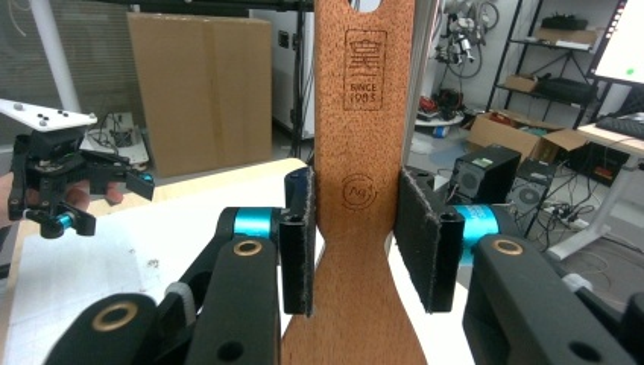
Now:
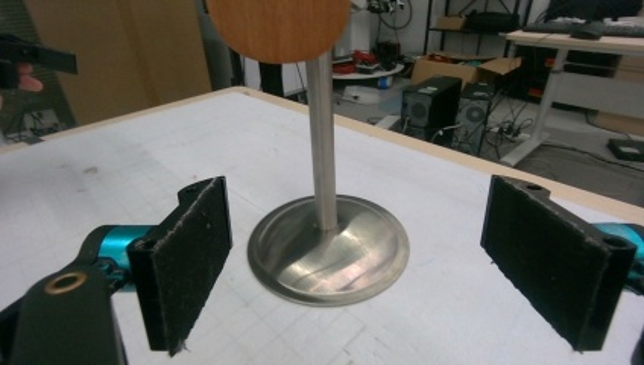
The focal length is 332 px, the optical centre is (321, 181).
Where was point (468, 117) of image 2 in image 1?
[521, 198]
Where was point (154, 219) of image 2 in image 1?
hidden
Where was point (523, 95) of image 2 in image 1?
[588, 172]
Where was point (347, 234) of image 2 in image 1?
out of view
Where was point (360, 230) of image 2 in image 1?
out of view
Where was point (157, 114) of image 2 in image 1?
[217, 193]
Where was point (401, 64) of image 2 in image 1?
[461, 115]
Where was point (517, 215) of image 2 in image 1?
on the gripper
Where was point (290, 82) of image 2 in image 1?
hidden
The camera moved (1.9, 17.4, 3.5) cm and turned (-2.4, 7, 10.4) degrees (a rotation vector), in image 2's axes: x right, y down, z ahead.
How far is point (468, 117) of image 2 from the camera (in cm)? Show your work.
Same point in image 1: (521, 198)
Lens distortion: small
Corrected for the turn = (521, 198) rotated by (2.4, -7, -10.4) degrees = (468, 153)
Disparity in y = 153 - 117 = 36 px
Pixels from centre = 153 - 181 = -28 px
Depth = (focal length * move down - pixels from centre * move ahead) / disparity = (332 * 17.4 - (-28) * 3.5) / 36 = (5776.8 - (-98)) / 36 = 5874.8 / 36 = 163.2 cm
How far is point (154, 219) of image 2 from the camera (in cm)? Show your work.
Same point in image 1: hidden, so can't triangulate
Depth by eye: about 35.0 cm
